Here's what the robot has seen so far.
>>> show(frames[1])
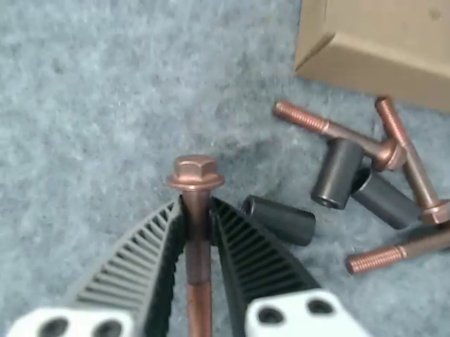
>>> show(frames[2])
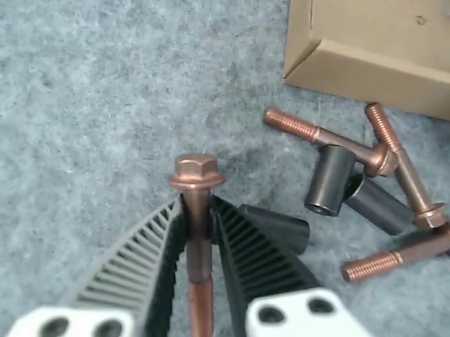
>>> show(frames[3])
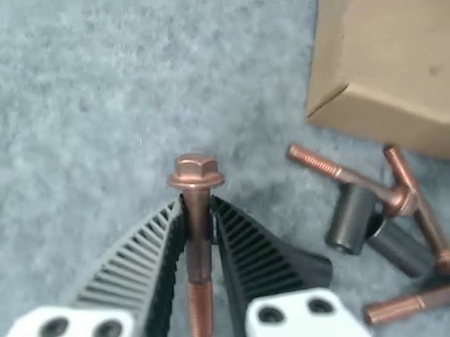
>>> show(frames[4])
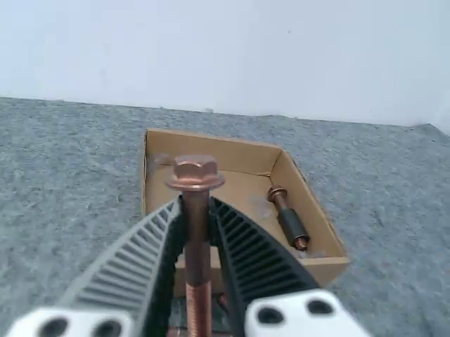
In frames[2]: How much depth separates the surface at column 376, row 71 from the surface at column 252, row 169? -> About 22 mm.
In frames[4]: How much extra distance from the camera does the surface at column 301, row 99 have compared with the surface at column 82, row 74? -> About 139 mm further away.
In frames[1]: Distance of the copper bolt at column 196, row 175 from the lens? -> The depth is 121 mm.
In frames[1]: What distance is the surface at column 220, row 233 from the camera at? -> Looks like 111 mm.
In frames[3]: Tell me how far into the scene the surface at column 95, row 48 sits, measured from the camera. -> 150 mm, roughly.
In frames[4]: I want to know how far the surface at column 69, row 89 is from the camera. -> That's 531 mm.
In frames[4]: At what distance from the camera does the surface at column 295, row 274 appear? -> 83 mm or so.
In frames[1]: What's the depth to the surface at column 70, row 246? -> Maybe 141 mm.
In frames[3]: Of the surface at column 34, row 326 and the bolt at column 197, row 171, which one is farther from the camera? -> The bolt at column 197, row 171 is the farther one.
